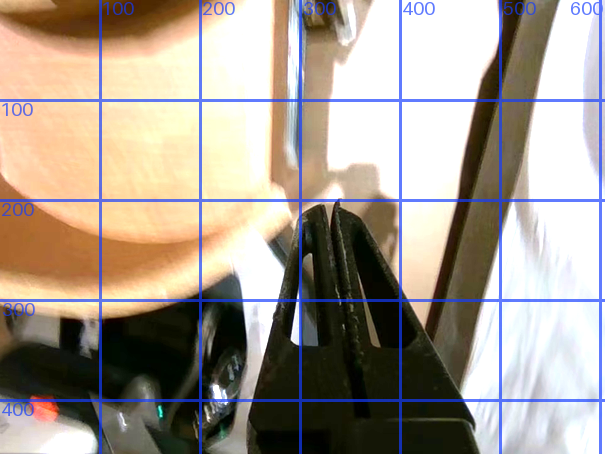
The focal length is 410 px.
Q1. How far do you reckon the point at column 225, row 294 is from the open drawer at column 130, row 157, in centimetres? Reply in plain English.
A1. Roughly 35.4 centimeters in a straight line.

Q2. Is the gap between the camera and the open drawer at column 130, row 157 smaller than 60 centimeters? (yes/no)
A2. yes

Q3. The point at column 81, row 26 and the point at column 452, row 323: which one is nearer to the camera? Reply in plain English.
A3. The point at column 81, row 26 sits closer.

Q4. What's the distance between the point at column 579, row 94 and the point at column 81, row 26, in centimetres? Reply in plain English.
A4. 40.2 centimeters

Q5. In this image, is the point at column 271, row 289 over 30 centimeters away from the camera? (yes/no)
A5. yes

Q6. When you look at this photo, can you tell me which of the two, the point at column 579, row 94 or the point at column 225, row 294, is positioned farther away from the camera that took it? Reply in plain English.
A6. the point at column 225, row 294

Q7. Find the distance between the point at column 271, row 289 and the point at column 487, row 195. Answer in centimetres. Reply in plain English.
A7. Somewhere around 33.2 centimeters.

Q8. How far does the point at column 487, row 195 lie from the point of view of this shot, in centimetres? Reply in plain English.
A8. Estimated at 55.0 centimeters.

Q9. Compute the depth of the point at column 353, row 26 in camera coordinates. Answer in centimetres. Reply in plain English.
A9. Its depth is about 67.8 centimeters.

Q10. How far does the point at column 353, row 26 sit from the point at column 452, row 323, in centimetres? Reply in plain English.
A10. The distance is about 50.5 centimeters.

